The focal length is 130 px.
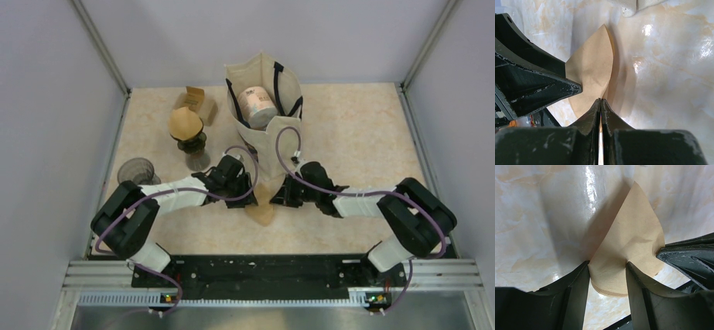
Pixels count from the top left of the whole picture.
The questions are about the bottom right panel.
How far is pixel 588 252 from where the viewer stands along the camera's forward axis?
14.5 cm

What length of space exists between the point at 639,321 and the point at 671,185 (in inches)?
5.89

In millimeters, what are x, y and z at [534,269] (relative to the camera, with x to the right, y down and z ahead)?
(-68, 21, 125)

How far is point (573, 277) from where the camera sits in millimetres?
95

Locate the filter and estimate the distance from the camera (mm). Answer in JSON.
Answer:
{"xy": [631, 244], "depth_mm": 163}

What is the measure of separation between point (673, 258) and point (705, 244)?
34 millimetres

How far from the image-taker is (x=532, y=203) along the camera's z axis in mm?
99

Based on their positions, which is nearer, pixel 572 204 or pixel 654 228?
pixel 572 204

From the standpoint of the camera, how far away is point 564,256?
5.26 inches

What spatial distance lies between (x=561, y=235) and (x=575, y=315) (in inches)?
2.69

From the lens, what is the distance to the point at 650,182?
14.0cm

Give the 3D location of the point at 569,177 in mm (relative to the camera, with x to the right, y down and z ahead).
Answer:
(-28, -54, 103)

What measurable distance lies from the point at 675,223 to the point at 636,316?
15.4cm

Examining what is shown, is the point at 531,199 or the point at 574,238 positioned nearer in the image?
the point at 531,199

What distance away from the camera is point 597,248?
0.148m

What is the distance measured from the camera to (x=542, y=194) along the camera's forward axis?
0.100 m

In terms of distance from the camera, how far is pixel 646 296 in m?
0.069

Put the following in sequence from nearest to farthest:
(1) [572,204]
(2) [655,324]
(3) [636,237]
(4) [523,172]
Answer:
(2) [655,324] < (4) [523,172] < (1) [572,204] < (3) [636,237]
